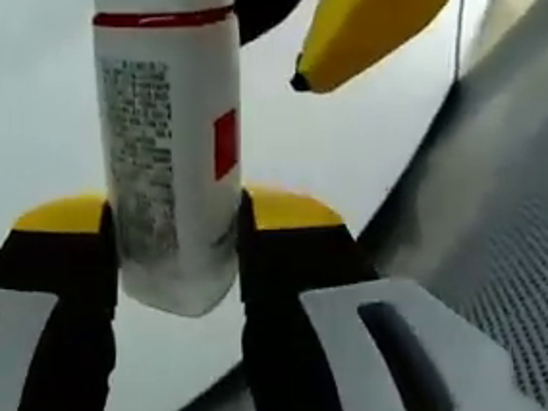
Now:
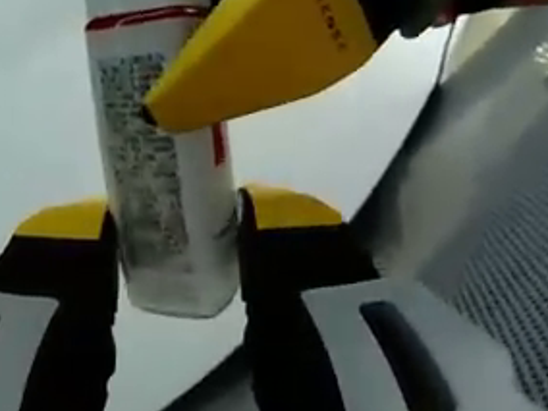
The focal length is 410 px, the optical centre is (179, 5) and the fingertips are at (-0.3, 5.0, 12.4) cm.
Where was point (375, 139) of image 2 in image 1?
[390, 138]
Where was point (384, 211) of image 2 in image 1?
[402, 211]
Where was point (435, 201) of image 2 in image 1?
[452, 200]
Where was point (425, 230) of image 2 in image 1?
[442, 230]
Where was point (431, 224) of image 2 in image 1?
[448, 223]
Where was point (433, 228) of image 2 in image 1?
[450, 227]
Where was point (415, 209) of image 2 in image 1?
[433, 208]
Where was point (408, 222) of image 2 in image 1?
[425, 222]
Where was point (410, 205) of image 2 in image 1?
[428, 205]
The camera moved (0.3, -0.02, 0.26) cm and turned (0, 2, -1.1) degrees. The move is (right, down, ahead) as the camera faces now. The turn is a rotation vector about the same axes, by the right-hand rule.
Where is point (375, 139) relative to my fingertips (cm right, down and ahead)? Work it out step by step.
Same point in image 1: (390, 138)
Lens distortion: too large to triangulate
Depth by eye ≈ 28.8 cm
Right of the camera ≈ 15.6 cm
Down from the camera ≈ 10.7 cm
Offset = (right, down, depth) - fingertips = (15.6, 10.7, 28.8) - (-0.3, 5.0, 12.4) = (15.9, 5.7, 16.4) cm
If I closed now, would that point be between the fingertips? no
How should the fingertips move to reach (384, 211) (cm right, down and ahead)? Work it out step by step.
Same point in image 1: (402, 211)
Lens distortion: too large to triangulate
Depth by eye ≈ 23.8 cm
Right of the camera ≈ 14.6 cm
Down from the camera ≈ 14.6 cm
Offset = (right, down, depth) - fingertips = (14.6, 14.6, 23.8) - (-0.3, 5.0, 12.4) = (14.9, 9.6, 11.4) cm
If I closed now, would that point be between the fingertips? no
